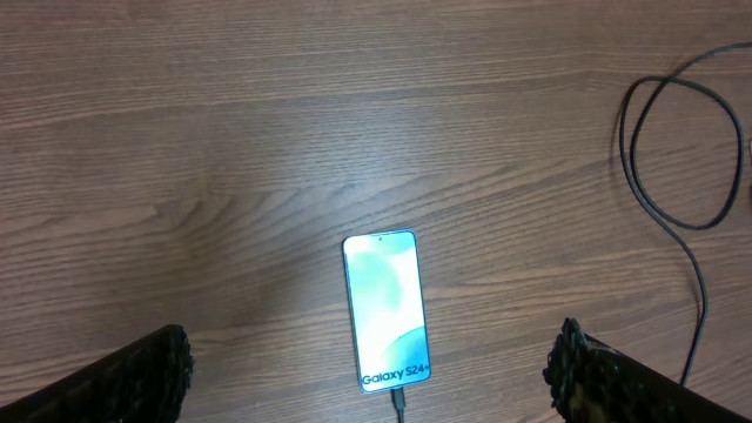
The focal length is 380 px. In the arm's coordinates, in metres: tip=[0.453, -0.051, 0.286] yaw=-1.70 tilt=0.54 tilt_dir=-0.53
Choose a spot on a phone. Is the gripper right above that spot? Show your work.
Phone: pixel (388, 315)
Going straight down, the gripper lands at: (307, 257)
Gap right in the picture ~ 0.081 m
Gap up in the picture ~ -0.059 m
Picture right, in the arm's axes = (cos(yaw), sin(yaw)) = (cos(-1.70), sin(-1.70)) = (-0.129, -0.992)
Picture up, in the arm's axes = (-sin(yaw), cos(yaw)) = (0.992, -0.129)
Move = gap right * picture right + gap up * picture up = 0.081 * (-0.129, -0.992) + (-0.059) * (0.992, -0.129) = (-0.069, -0.073) m
New position = tip + move = (0.453, -0.051) + (-0.069, -0.073) = (0.384, -0.124) m
Length of the move = sqrt((-0.069)**2 + (-0.073)**2) = 0.100 m
Lined up (within 0.02 m)? 0.100 >= 0.02, so no
